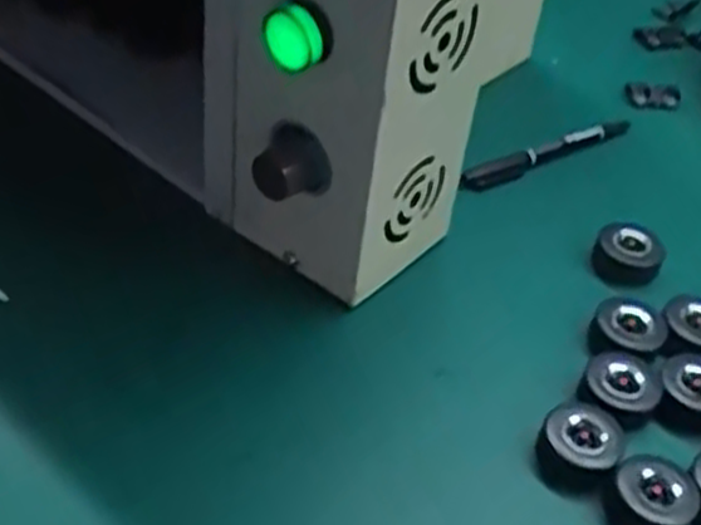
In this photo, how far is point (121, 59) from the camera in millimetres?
721

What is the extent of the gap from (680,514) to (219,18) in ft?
1.004

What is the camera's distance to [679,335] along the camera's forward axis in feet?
1.591

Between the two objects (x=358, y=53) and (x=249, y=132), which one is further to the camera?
(x=249, y=132)

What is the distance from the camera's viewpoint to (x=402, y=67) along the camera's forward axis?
0.406 meters

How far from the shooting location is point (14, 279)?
67.0 cm

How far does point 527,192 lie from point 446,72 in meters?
0.162

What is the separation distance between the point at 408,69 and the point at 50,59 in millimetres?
385

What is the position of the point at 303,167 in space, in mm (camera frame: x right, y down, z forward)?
(-22, -44, 452)

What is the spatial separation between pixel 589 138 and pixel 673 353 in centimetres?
19.5

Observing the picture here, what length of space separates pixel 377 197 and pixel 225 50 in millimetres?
102

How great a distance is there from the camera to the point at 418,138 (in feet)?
1.493

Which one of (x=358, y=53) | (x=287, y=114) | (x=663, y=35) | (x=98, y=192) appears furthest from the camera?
(x=663, y=35)

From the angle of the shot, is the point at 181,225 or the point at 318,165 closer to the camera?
the point at 318,165

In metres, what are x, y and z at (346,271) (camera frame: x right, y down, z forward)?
(-0.002, 0.005, 0.480)

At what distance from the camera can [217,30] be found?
18.23 inches

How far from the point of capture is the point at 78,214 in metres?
0.661

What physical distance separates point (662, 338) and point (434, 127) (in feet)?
0.521

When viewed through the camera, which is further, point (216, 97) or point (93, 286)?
point (93, 286)

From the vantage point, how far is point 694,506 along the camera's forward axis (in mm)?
406

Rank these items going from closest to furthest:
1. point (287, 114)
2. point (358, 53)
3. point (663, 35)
point (358, 53), point (287, 114), point (663, 35)

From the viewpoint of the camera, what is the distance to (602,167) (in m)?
0.612

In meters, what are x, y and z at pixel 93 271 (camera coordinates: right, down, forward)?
(-0.182, 0.007, 0.687)
